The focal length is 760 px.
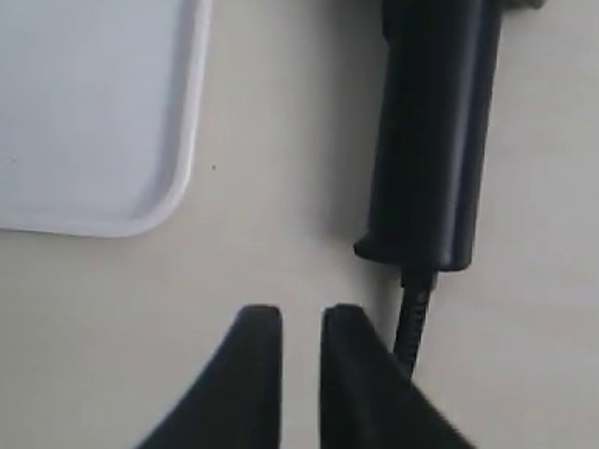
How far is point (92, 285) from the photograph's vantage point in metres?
0.333

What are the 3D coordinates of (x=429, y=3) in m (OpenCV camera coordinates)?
(0.045, -0.076, 0.256)

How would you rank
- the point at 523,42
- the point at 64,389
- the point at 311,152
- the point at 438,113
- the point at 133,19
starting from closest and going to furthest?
the point at 64,389 → the point at 438,113 → the point at 523,42 → the point at 311,152 → the point at 133,19

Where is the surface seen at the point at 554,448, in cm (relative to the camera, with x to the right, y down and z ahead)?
(2.9, 2.6, 9.2)

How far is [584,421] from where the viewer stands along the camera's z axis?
0.087m

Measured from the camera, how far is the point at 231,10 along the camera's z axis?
0.324 metres

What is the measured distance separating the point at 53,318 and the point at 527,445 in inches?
10.77

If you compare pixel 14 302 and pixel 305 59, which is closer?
pixel 305 59

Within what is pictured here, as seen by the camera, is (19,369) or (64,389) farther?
(19,369)

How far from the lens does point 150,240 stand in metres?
0.325

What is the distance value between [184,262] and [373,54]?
0.379 ft

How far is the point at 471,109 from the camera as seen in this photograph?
0.852ft

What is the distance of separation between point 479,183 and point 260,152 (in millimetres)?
93

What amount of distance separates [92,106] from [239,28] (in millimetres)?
76

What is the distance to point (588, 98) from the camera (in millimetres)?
277

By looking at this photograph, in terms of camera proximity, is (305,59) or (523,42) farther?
(305,59)

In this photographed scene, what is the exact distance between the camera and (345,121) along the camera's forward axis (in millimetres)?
304

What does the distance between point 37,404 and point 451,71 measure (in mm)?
200

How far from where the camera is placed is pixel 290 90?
1.025ft

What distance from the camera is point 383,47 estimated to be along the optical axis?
0.302 m

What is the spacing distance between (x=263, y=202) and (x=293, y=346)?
0.191ft

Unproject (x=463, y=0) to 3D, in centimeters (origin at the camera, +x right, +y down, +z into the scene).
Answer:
(5.5, -7.5, 25.2)

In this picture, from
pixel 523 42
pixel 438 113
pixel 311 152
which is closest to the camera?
pixel 438 113
